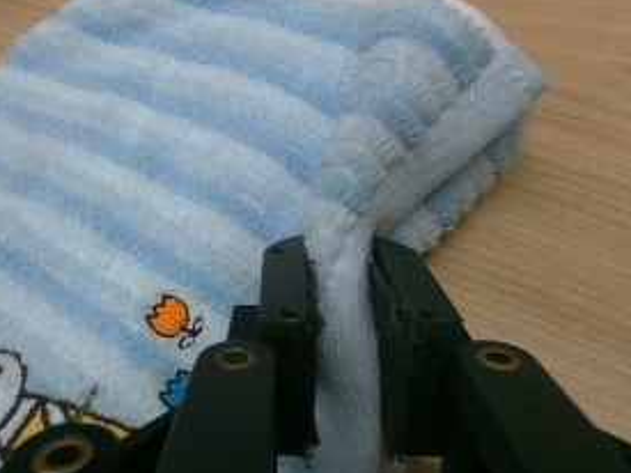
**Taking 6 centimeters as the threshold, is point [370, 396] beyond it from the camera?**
yes

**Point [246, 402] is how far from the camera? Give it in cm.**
5.9 centimeters

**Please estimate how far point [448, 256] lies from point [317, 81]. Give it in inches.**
1.9 inches

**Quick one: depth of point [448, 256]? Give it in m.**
0.109 meters

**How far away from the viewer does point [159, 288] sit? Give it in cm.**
9.5 centimeters

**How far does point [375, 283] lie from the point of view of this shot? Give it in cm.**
8.6 centimeters

